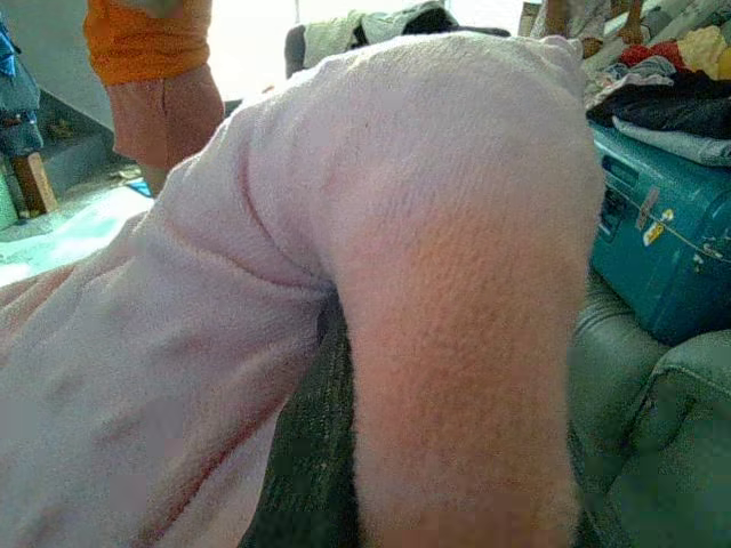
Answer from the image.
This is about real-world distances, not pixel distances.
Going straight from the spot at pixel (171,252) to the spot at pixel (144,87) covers 110.7 centimeters.
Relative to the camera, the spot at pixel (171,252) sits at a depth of 10.7 centimeters.
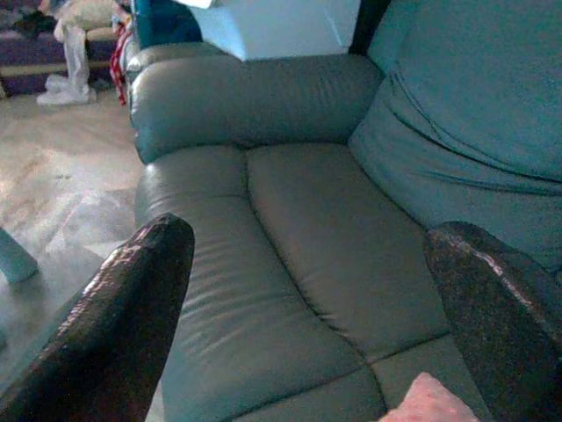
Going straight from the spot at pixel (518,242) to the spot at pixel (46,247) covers 135.8 centimeters.
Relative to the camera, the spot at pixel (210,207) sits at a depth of 68.5 centimeters.
